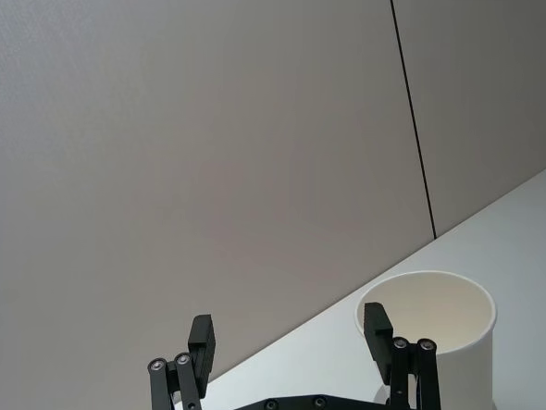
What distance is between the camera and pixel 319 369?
1.229ft

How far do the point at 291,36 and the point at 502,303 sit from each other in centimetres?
36.1

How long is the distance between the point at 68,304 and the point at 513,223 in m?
0.56

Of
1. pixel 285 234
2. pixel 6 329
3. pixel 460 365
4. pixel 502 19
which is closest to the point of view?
pixel 460 365

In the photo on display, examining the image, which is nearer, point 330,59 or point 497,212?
point 330,59

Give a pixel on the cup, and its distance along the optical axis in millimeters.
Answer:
(463, 372), 213 millimeters

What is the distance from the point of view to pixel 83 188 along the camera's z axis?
12.49 inches

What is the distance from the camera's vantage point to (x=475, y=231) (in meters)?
0.52

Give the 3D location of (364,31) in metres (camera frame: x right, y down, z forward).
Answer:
(0.108, -0.206, 0.428)

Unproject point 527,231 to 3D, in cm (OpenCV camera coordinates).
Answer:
(34.5, 3.6, 48.9)

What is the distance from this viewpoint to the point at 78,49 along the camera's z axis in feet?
0.99

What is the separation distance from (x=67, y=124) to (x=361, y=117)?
317 millimetres

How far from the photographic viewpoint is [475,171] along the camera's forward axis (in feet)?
1.84

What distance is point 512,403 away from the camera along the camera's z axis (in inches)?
10.90

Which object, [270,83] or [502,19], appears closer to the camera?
[270,83]

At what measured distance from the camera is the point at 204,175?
366 mm

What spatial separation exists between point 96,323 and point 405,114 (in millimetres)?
432

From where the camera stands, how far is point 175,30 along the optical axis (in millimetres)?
334
